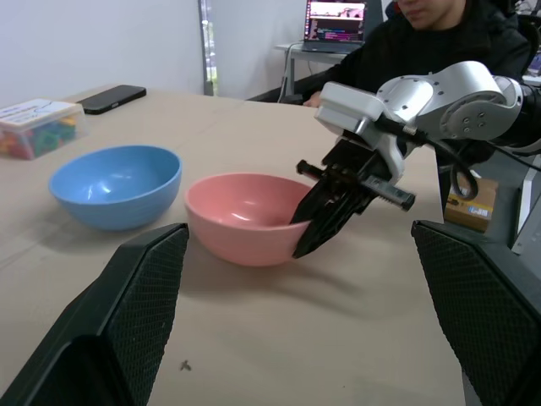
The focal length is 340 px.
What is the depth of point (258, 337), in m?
0.25
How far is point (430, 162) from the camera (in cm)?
51.9
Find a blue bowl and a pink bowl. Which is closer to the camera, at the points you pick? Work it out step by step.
Blue bowl: at (119, 188), depth ≈ 41.7 cm
Pink bowl: at (239, 211), depth ≈ 36.5 cm
Compare the depths: 36.5 < 41.7
Answer: pink bowl
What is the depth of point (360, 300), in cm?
28.3
